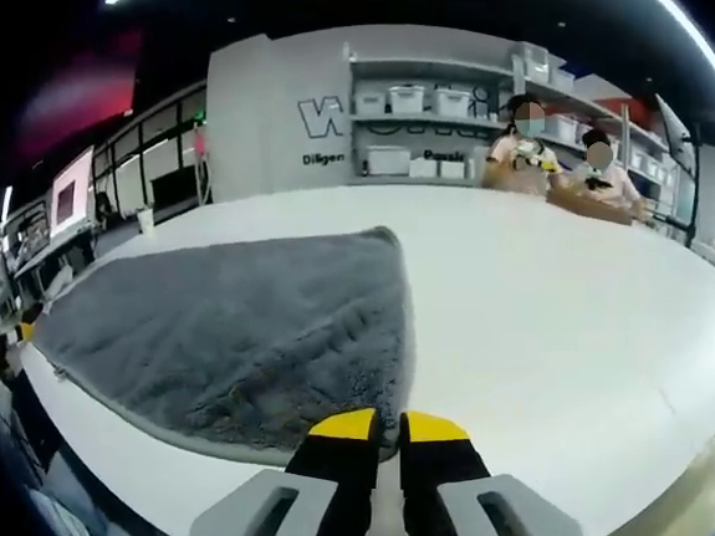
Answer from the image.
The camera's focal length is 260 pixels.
In camera coordinates, the wide white table at (566, 305) has a depth of 185 mm.
The spot at pixel (470, 336) has a depth from the camera of 165 mm.
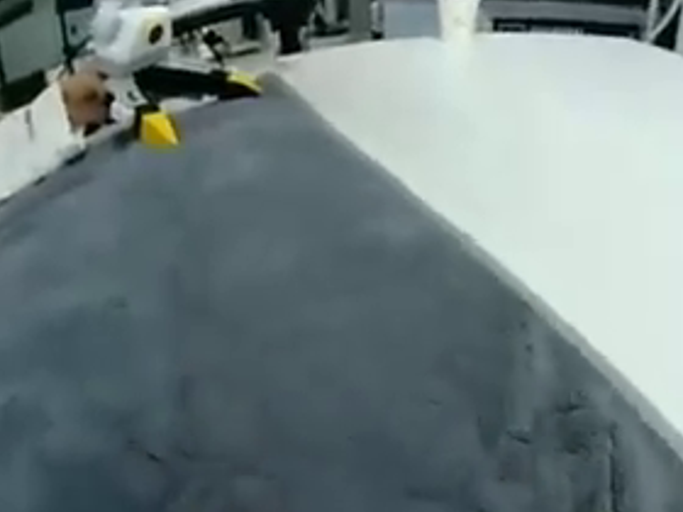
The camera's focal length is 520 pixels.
In camera coordinates, the spot at pixel (474, 262) has a depth of 228 mm.
The spot at pixel (642, 6) has a depth from the camera of 2299 mm.
